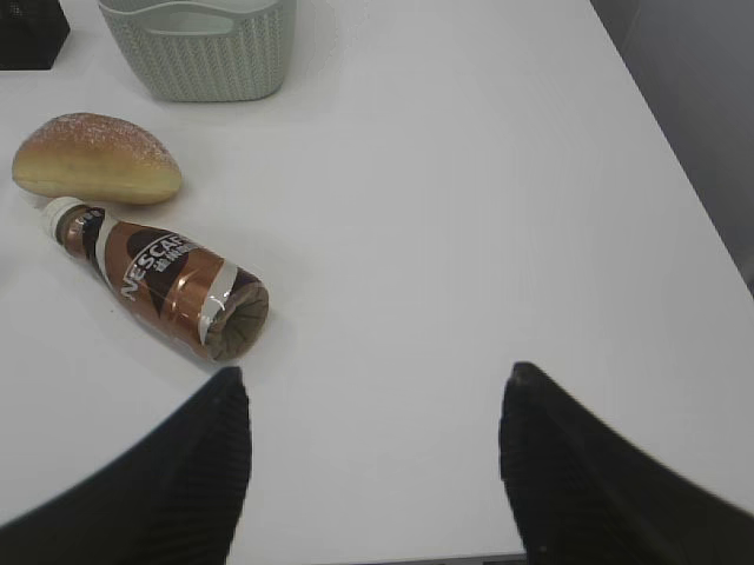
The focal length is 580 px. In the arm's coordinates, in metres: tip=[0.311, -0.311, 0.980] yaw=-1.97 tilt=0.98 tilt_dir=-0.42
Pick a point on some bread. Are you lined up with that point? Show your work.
Bread: at (83, 155)
Going straight down, the gripper lands at: (358, 525)
Offset right in the image ≈ -0.189 m
Offset up in the image ≈ 0.233 m
Image right, in the arm's axes = (cos(yaw), sin(yaw)) = (cos(-1.97), sin(-1.97)) = (-0.389, -0.921)
Image up, in the arm's axes = (-sin(yaw), cos(yaw)) = (0.921, -0.389)
Move = offset right × image right + offset up × image up = -0.189 × (-0.389, -0.921) + 0.233 × (0.921, -0.389) = (0.288, 0.083) m
New position = tip + move = (0.311, -0.311) + (0.288, 0.083) = (0.599, -0.228) m
Distance to move = √(0.288² + 0.083²) = 0.300 m
Lined up (within 0.02 m)? 0.300 ≥ 0.02, so no
